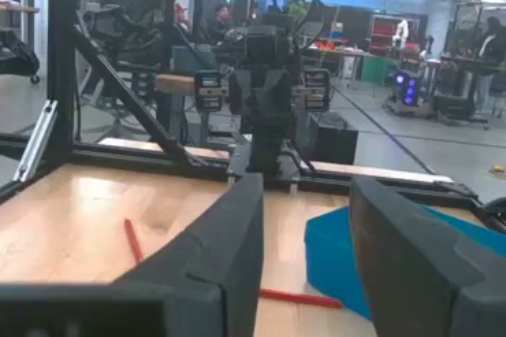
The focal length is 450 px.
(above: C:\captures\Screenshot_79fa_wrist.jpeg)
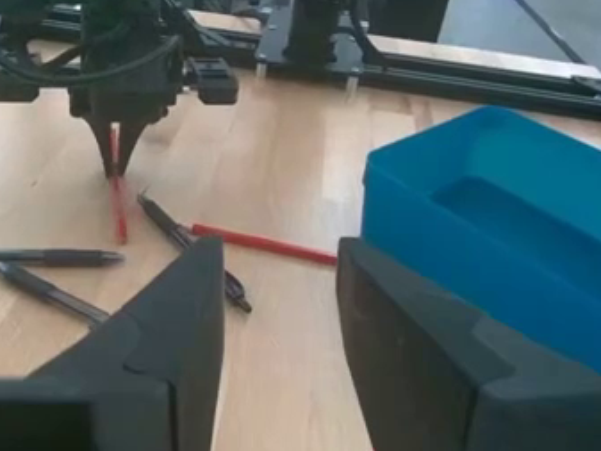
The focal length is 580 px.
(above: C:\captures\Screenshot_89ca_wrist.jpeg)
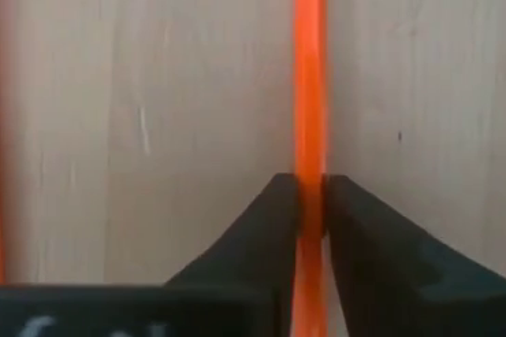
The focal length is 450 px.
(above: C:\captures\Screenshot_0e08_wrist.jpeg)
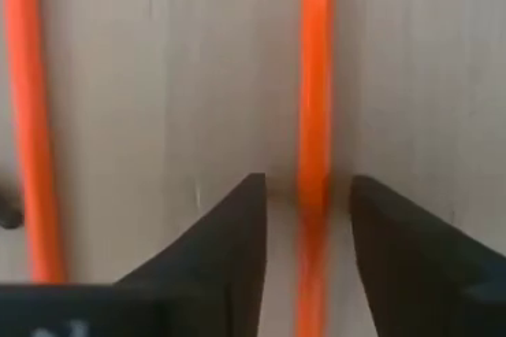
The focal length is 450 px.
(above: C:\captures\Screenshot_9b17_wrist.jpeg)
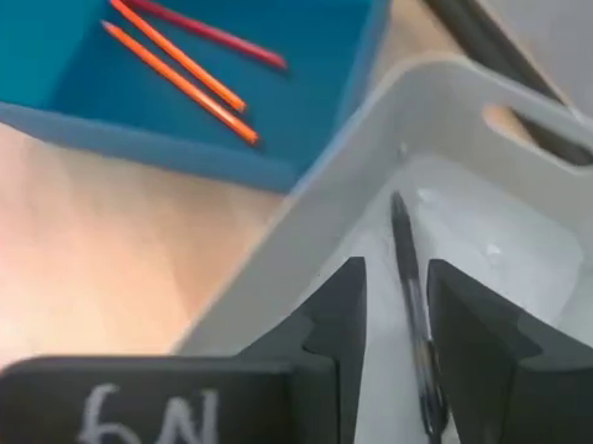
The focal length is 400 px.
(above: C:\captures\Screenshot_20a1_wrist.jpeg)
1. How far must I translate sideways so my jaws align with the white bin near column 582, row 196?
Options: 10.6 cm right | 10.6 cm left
10.6 cm right
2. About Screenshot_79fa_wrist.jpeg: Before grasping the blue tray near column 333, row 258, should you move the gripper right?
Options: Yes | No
Yes
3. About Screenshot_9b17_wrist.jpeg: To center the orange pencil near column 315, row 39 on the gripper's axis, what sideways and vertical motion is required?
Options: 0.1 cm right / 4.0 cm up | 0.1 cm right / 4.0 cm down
0.1 cm right / 4.0 cm up
